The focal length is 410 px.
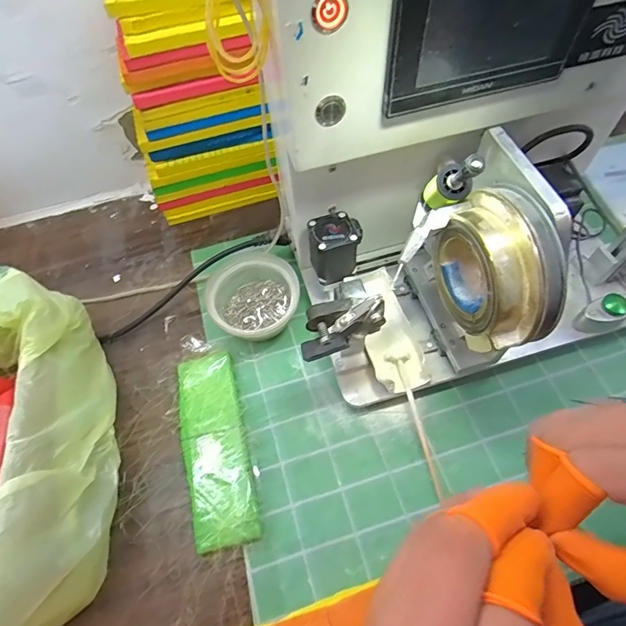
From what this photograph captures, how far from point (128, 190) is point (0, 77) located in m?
0.183

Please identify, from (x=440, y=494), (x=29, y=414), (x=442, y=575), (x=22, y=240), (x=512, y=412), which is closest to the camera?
(x=442, y=575)

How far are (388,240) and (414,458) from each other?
0.779 ft

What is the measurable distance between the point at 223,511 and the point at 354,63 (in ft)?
1.198

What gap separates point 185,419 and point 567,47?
0.438 meters

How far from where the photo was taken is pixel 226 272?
17.65 inches

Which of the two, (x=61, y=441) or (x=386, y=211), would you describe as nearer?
(x=61, y=441)

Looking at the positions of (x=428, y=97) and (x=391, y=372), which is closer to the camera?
(x=428, y=97)

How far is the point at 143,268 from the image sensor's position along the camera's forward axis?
1.706ft

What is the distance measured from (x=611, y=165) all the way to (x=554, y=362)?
29.2 cm

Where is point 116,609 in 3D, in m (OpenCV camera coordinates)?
(-0.164, 0.247, 0.342)

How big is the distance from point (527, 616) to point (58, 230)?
2.081 ft

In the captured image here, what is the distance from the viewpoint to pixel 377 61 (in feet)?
0.863

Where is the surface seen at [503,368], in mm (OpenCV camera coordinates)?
(198, 58, 428)

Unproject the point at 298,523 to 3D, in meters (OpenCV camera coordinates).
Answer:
(-0.013, 0.187, 0.364)

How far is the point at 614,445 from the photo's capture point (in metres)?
0.190

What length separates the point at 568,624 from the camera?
17.5 cm

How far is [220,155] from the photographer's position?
500 mm

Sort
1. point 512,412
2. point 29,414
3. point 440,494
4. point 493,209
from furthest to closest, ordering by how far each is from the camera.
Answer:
point 512,412 → point 440,494 → point 29,414 → point 493,209

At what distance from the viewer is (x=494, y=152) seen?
30.7 cm

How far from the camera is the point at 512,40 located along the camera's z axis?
0.903ft

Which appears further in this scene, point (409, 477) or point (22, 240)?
point (22, 240)

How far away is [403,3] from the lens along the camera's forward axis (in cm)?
23.5
